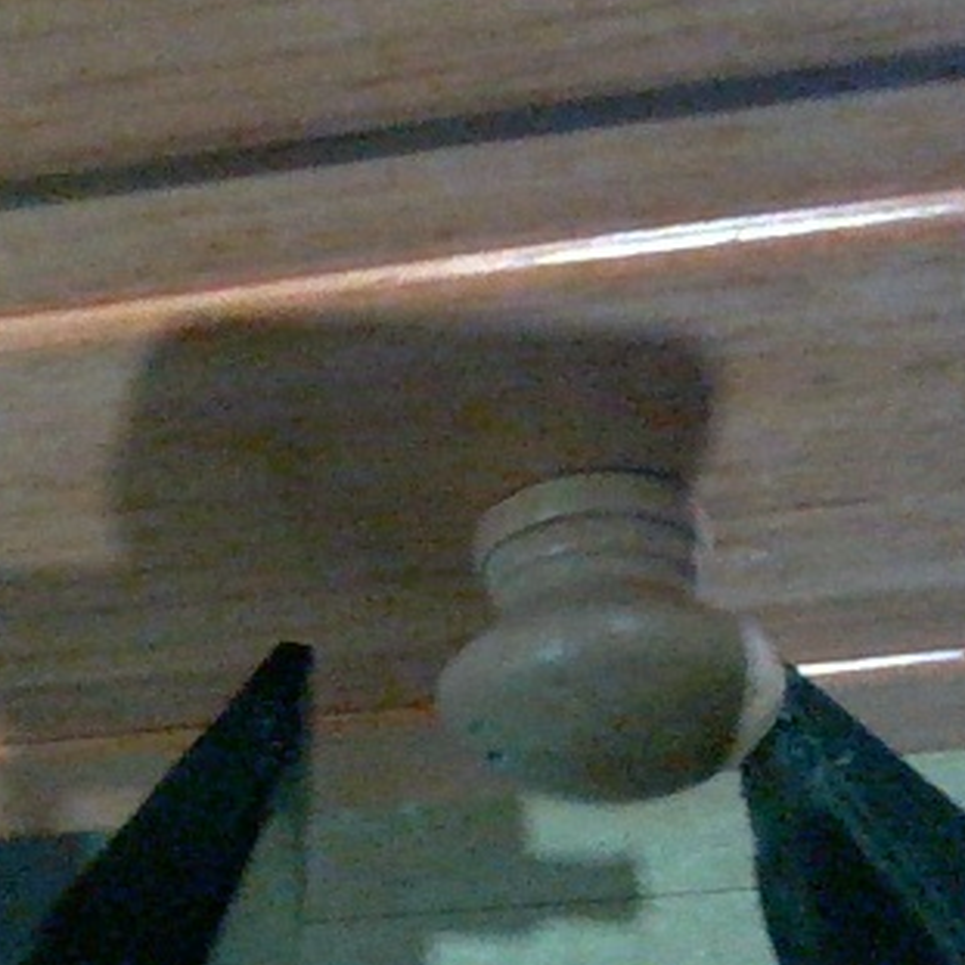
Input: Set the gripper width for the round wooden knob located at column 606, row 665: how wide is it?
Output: Approximately 0.019 meters.
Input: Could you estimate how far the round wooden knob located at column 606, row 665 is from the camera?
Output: Approximately 0.079 meters.
